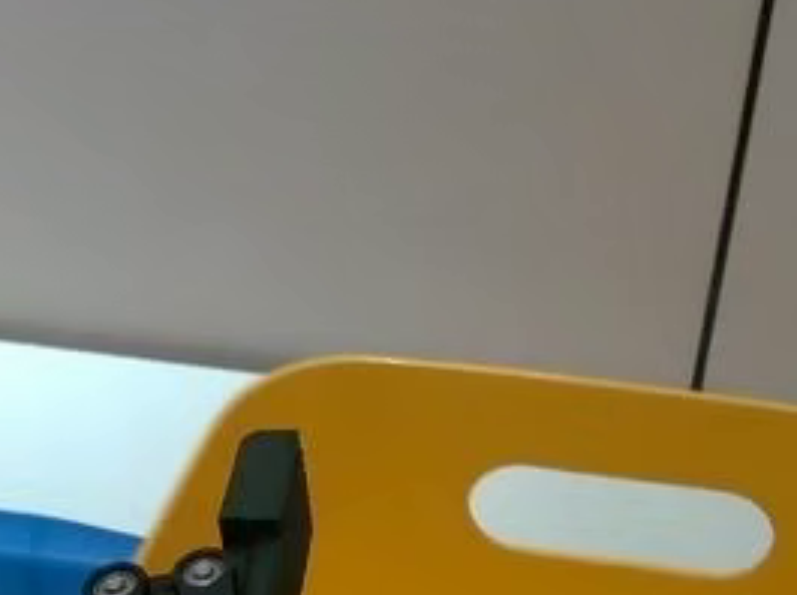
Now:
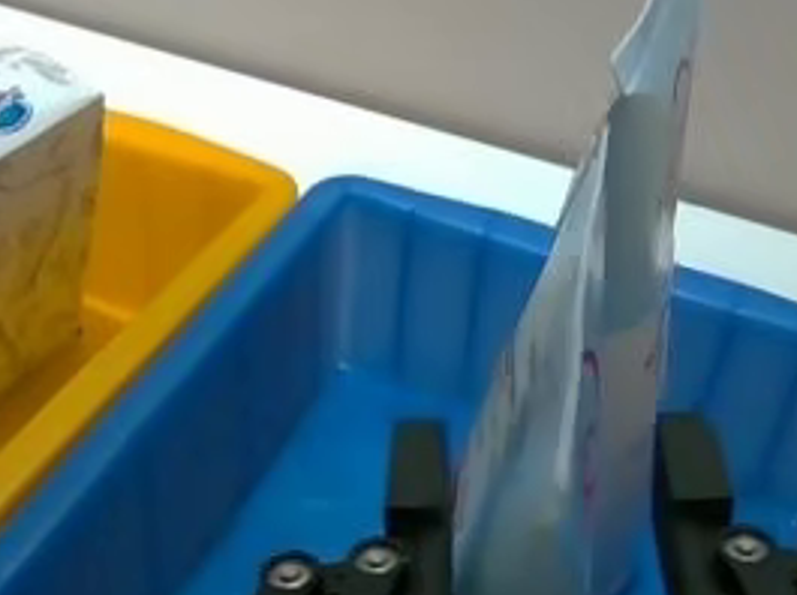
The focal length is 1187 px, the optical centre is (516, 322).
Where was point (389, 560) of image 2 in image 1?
on the gripper
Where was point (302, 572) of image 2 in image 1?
on the gripper
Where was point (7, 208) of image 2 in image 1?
out of view
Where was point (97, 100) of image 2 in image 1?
out of view
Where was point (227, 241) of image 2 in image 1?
out of view
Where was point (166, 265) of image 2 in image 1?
out of view
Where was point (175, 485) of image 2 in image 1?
out of view
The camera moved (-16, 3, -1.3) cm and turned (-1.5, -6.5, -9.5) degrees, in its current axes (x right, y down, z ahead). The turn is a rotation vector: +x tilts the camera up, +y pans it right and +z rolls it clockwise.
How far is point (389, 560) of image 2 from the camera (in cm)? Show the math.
Same point in image 1: it moves with the camera, so can't triangulate
Estimated depth ≈ 15.1 cm
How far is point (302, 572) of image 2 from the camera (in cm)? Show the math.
Same point in image 1: it moves with the camera, so can't triangulate
Estimated depth ≈ 14.8 cm
